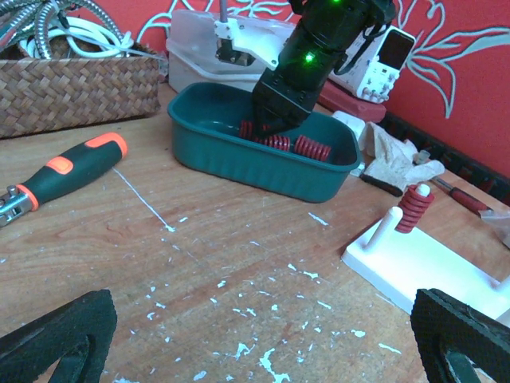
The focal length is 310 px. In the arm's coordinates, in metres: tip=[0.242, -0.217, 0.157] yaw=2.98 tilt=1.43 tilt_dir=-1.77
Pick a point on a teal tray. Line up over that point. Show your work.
Teal tray: pixel (208, 112)
Going straight down, the gripper lands: below the picture
Error right in the picture ≈ -0.064 m
Error up in the picture ≈ 0.410 m
Picture right, in the arm's axes = (cos(yaw), sin(yaw)) = (cos(2.98), sin(2.98)) = (-0.987, 0.161)
Picture up, in the arm's axes = (-sin(yaw), cos(yaw)) = (-0.161, -0.987)
Move = error right × picture right + error up × picture up = -0.064 × (-0.987, 0.161) + 0.410 × (-0.161, -0.987) = (-0.003, -0.415) m
Target = tip + move = (0.242, -0.217) + (-0.003, -0.415) = (0.239, -0.632) m
Distance to move = √((-0.003)² + (-0.415)²) = 0.415 m
Already lined up (within 0.02 m)? 0.415 ≥ 0.02, so no
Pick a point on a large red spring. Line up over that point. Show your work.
Large red spring: pixel (413, 203)
Going straight down, the gripper lands: below the picture
Error right in the picture ≈ 0.192 m
Error up in the picture ≈ 0.223 m
Picture right, in the arm's axes = (cos(yaw), sin(yaw)) = (cos(2.98), sin(2.98)) = (-0.987, 0.161)
Picture up, in the arm's axes = (-sin(yaw), cos(yaw)) = (-0.161, -0.987)
Move = error right × picture right + error up × picture up = 0.192 × (-0.987, 0.161) + 0.223 × (-0.161, -0.987) = (-0.225, -0.189) m
Target = tip + move = (0.242, -0.217) + (-0.225, -0.189) = (0.017, -0.406) m
Distance to move = √((-0.225)² + (-0.189)²) = 0.294 m
Already lined up (within 0.02 m)? 0.294 ≥ 0.02, so no
